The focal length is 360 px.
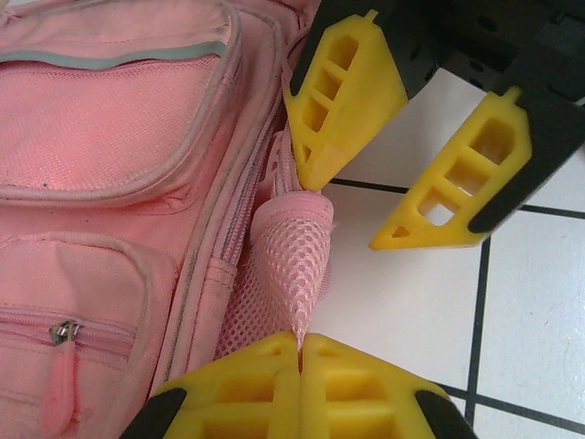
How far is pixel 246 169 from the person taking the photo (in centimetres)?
14.3

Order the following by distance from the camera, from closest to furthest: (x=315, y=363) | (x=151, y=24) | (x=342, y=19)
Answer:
(x=315, y=363)
(x=342, y=19)
(x=151, y=24)

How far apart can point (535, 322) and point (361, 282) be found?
8.2cm

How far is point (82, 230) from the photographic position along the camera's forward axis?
0.16 meters

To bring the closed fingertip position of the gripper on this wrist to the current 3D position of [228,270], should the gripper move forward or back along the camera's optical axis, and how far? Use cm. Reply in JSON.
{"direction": "forward", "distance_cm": 3.1}

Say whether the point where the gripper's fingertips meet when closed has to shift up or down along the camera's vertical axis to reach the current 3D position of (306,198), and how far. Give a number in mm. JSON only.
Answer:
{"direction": "up", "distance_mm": 42}

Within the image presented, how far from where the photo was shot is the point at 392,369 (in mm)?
72

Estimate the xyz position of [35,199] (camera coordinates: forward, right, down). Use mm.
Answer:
(158, -113, -10)

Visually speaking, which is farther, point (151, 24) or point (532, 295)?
point (151, 24)

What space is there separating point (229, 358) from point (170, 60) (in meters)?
0.17

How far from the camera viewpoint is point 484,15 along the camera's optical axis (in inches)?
4.29

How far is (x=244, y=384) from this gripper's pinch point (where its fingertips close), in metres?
0.02

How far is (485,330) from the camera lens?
171mm

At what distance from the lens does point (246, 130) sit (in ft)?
0.51

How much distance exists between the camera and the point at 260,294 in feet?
0.38

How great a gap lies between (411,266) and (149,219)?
13.2 centimetres

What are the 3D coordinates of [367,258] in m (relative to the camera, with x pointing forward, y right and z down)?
(0.197, 0.042, 0.020)

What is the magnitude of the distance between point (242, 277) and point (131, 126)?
0.314 ft

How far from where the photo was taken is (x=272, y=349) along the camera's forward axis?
8.2 cm

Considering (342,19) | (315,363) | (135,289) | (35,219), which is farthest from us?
(35,219)

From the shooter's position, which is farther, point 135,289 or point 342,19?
point 135,289

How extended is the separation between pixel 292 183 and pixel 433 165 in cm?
4.9

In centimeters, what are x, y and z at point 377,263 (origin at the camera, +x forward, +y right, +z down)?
(19.4, 4.6, 2.3)

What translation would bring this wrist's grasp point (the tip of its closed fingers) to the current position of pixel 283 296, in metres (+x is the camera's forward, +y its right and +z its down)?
(0.003, -0.003, -0.014)

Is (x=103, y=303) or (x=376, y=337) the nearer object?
(x=103, y=303)

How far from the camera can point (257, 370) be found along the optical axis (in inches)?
2.81
